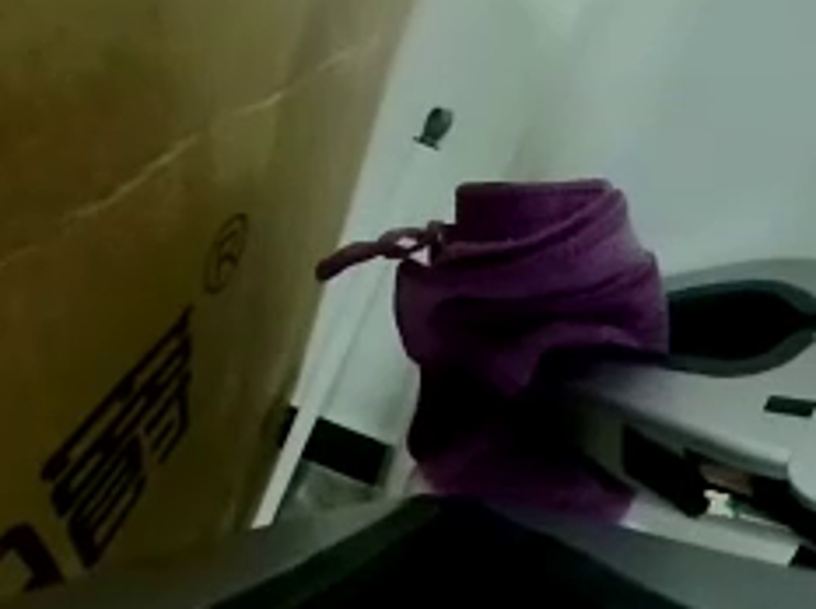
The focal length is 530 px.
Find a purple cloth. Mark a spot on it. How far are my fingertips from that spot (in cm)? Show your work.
Where the fingertips would meet: at (472, 480), depth ≈ 11.0 cm
Purple cloth: at (541, 281), depth ≈ 14.2 cm
Ahead = object depth − fingertip depth = 14.2 − 11.0 = 3.2 cm
Right of the fingertips ≈ 2.0 cm
Down from the fingertips ≈ -4.1 cm
Total distance = √(ahead² + right² + down²) = √(3.2² + 2.0² + (-4.1)²) = 5.6 cm
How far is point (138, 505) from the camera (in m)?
0.189
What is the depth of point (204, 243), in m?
0.178
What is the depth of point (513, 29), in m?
0.360
